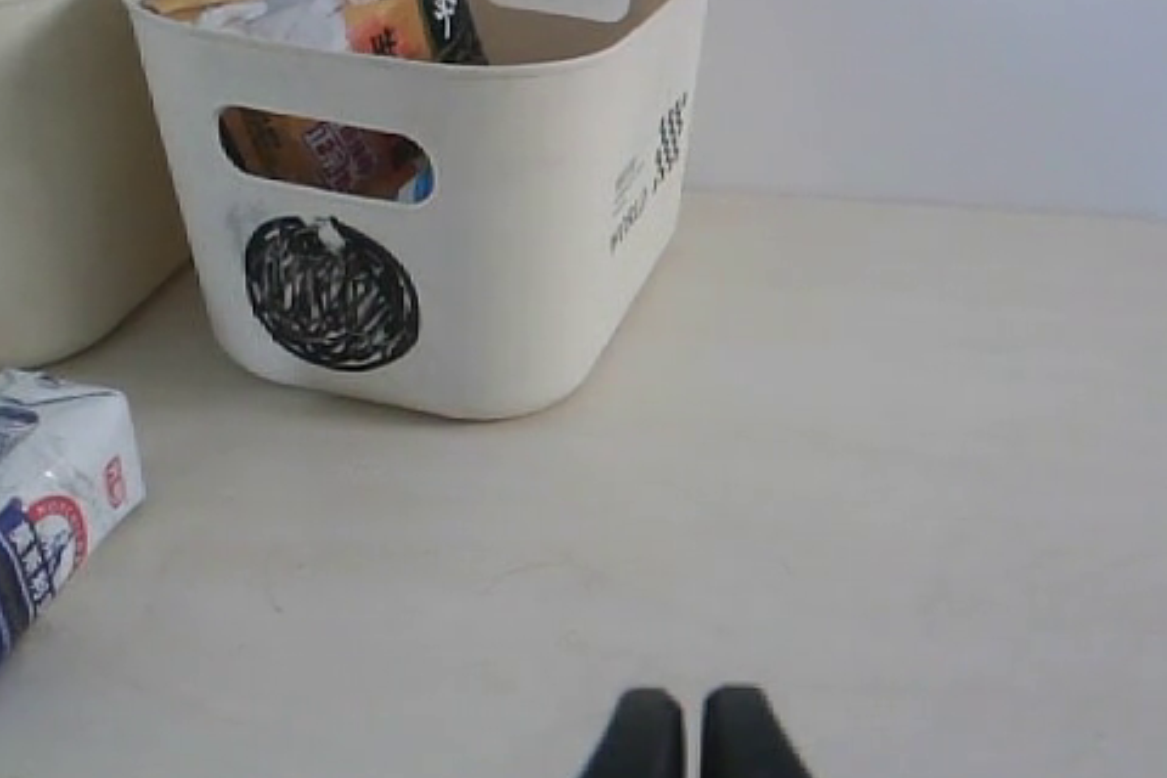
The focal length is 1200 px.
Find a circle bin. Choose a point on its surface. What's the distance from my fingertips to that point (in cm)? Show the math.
Where the fingertips would meet: at (705, 769), depth ≈ 12.0 cm
Circle bin: at (511, 275), depth ≈ 42.1 cm
Forward = object depth - fingertip depth = 42.1 - 12.0 = 30.1 cm
Right of the fingertips ≈ -6.9 cm
Down from the fingertips ≈ -9.3 cm
Straight-line distance = √(forward² + right² + down²) = √(30.1² + (-6.9)² + (-9.3)²) = 32.3 cm
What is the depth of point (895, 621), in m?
0.392
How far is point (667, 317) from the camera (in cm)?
54.5
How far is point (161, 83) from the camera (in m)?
0.402
